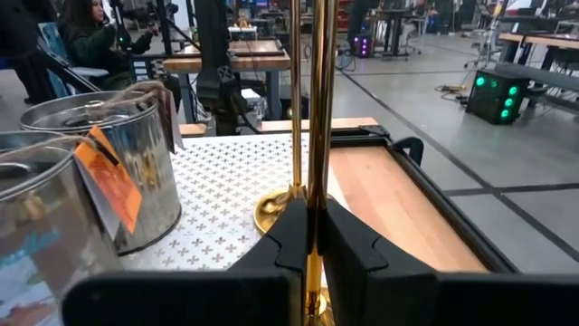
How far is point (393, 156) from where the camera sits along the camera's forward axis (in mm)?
629

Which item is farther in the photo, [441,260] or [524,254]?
[524,254]

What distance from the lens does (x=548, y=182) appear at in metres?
2.102

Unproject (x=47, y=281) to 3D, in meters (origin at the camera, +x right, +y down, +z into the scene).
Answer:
(-0.093, 0.046, 0.112)

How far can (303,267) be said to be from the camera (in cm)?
6.2

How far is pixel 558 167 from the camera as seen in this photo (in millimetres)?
2274

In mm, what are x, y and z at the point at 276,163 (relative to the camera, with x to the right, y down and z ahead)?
(-12, 2, 298)

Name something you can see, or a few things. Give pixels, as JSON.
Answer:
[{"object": "gold candlestick", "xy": [317, 136]}]

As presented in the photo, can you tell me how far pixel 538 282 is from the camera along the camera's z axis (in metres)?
0.035

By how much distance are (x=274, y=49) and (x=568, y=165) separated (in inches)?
97.38

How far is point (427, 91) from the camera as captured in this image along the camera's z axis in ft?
13.518

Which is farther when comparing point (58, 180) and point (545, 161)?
point (545, 161)

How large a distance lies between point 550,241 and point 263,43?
221.6cm

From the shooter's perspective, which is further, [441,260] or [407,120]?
[407,120]

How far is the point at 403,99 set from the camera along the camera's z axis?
3.852m

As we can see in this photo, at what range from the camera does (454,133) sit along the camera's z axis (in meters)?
2.887

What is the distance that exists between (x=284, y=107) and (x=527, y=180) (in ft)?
6.123

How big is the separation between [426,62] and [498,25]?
184.6 cm
